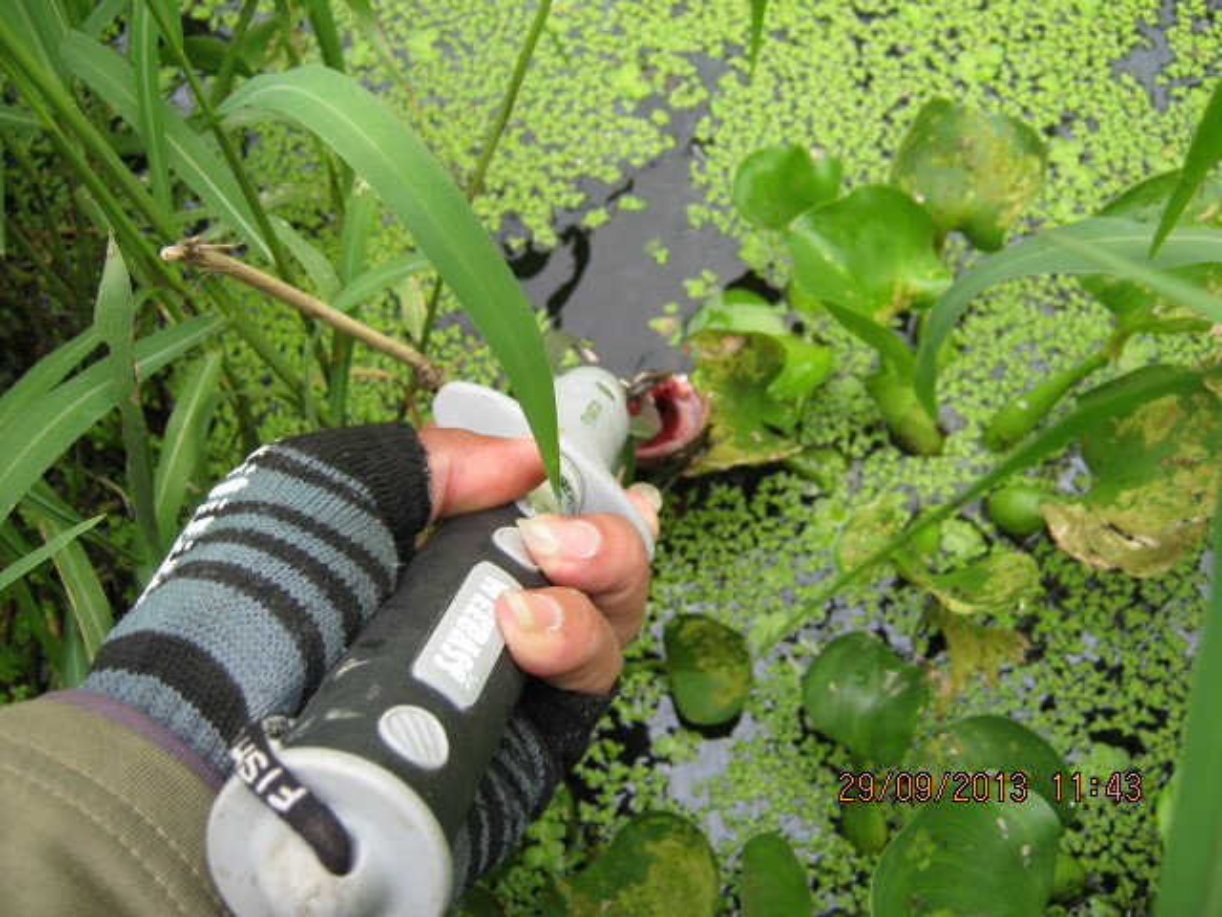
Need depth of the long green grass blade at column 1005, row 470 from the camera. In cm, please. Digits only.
93.1

